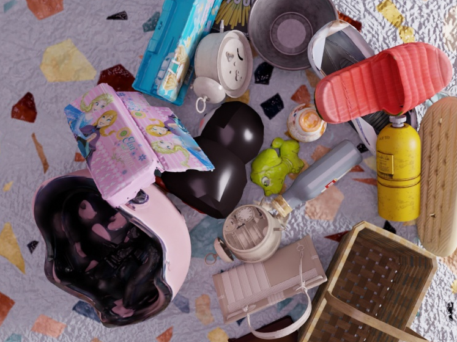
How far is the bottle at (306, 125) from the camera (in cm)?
89.7
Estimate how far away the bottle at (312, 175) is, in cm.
91.7
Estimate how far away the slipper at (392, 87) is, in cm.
85.5
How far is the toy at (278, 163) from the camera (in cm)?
93.4
